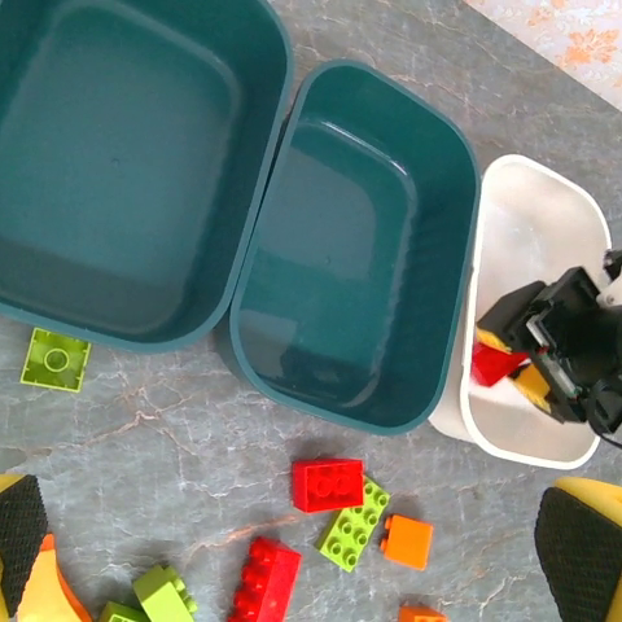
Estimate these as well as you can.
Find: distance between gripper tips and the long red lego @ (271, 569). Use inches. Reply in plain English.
Straight-line range from the fingertips to the long red lego @ (271, 569): 10.2 inches.

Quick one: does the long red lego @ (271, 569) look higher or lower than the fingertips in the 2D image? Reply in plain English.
The long red lego @ (271, 569) is lower in the 2D image.

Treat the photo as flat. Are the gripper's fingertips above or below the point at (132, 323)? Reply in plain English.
In the photo, the gripper's fingertips are below the point at (132, 323).

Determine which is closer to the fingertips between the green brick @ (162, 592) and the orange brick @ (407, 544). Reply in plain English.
Among the green brick @ (162, 592) and the orange brick @ (407, 544), the end effector's fingertips are closer to the green brick.

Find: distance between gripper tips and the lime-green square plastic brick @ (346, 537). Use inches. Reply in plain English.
The separation between the fingertips and the lime-green square plastic brick @ (346, 537) measures 12.1 inches.

